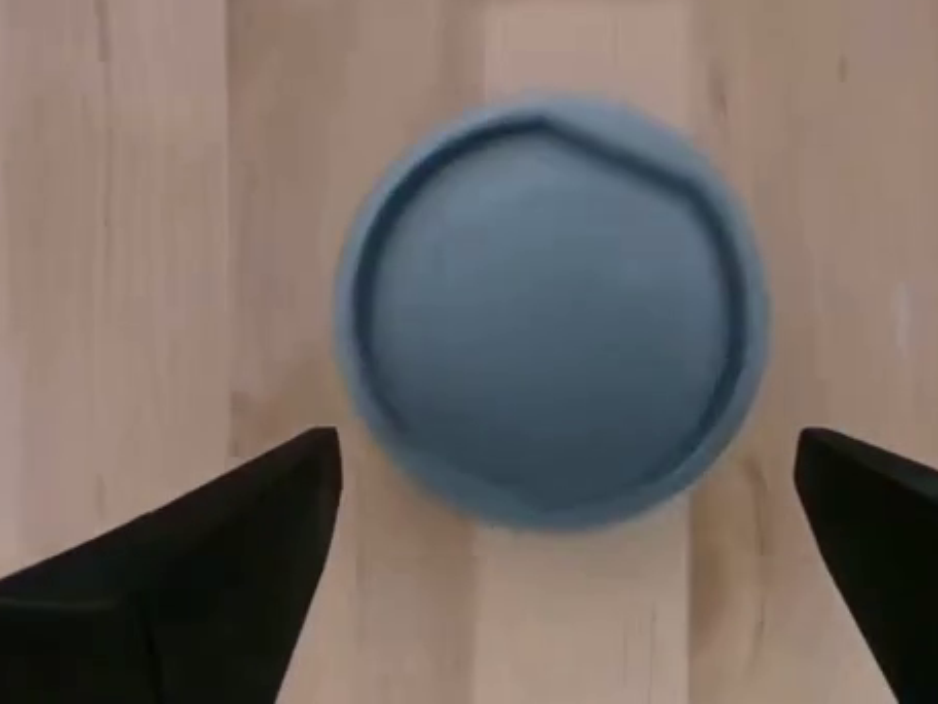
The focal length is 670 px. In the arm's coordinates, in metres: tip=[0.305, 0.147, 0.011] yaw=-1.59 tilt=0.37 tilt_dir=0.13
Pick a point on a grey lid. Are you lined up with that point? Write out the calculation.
Grey lid: pixel (554, 293)
Spot straight below the gripper: (581, 450)
Gap right in the picture ≈ -0.004 m
Gap up in the picture ≈ 0.025 m
Picture right, in the arm's axes = (cos(yaw), sin(yaw)) = (cos(-1.59), sin(-1.59)) = (-0.019, -1.000)
Picture up, in the arm's axes = (-sin(yaw), cos(yaw)) = (1.000, -0.019)
Move = gap right × picture right + gap up × picture up = -0.004 × (-0.019, -1.000) + 0.025 × (1.000, -0.019) = (0.025, 0.004) m
New position = tip + move = (0.305, 0.147) + (0.025, 0.004) = (0.330, 0.151) m
Distance to move = √(0.025² + 0.004²) = 0.025 m
Lined up (within 0.02 m)? 0.025 ≥ 0.02, so no
